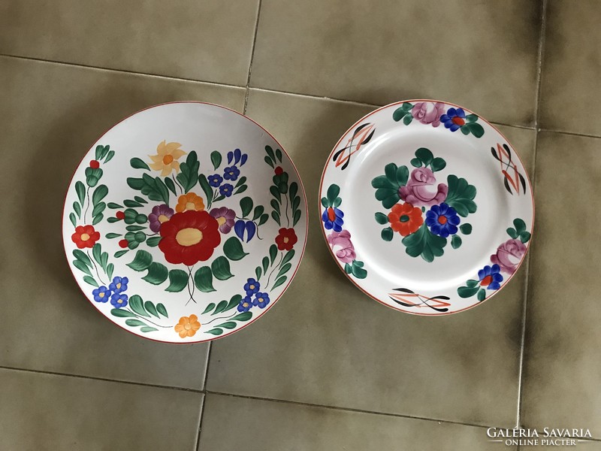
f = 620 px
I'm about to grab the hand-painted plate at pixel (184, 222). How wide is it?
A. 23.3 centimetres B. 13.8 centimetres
A
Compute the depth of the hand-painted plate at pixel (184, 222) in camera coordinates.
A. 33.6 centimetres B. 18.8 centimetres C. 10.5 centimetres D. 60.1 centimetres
D
